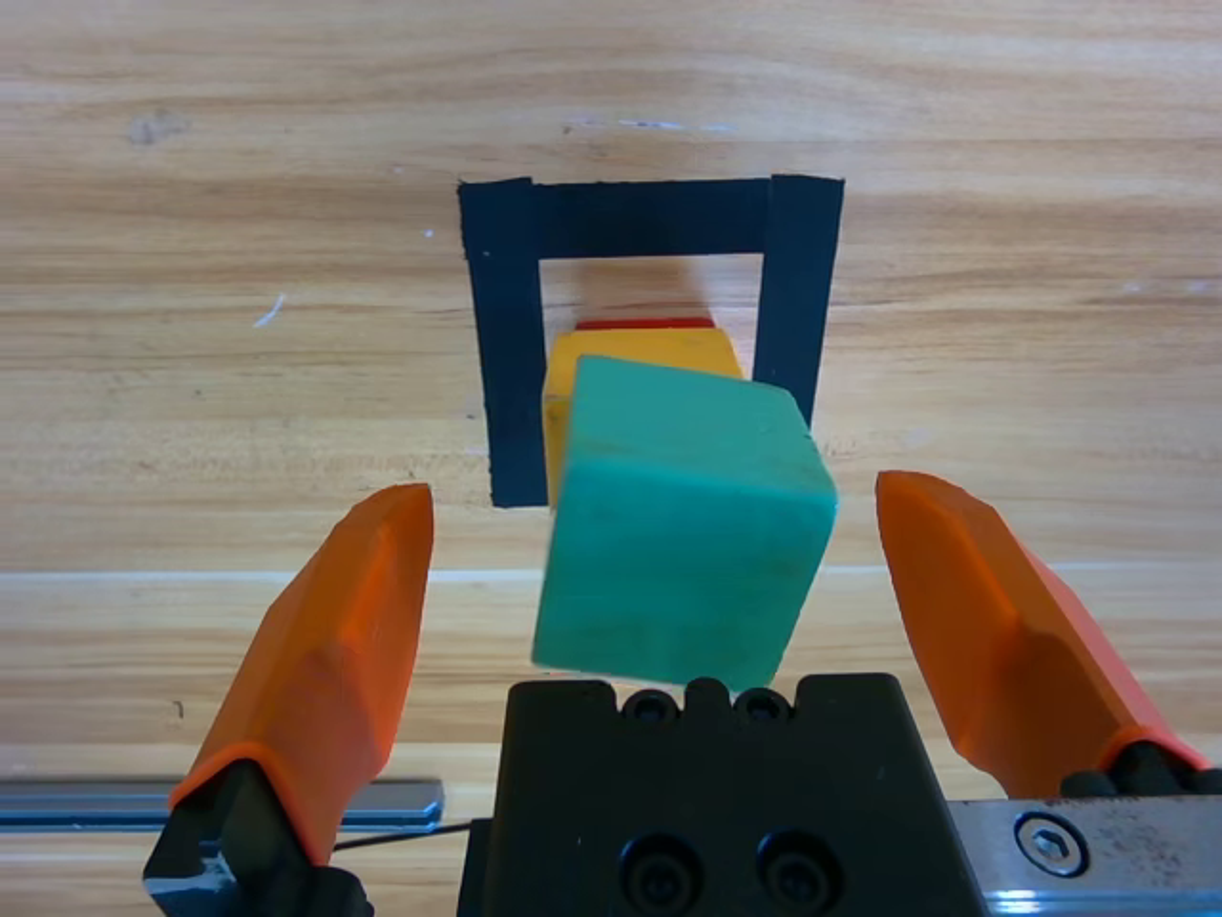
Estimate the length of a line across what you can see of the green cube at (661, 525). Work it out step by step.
Physical size ≈ 4.1 cm
Edges: (559, 509), (823, 551)
Apparent size = √((823 - 559)² + (551 - 509)²) = 267 px
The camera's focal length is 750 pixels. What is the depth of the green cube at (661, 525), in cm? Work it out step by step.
Depth = focal length · physical size / apparent size = 750 · 4.1 / 267 = 11.5 cm
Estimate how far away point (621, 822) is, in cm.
6.2
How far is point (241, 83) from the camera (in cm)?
18.7
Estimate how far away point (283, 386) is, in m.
0.230
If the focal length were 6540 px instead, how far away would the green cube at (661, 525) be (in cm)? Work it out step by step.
Depth = focal length · physical size / apparent size = 6540 · 4.1 / 267 = 100.4 cm
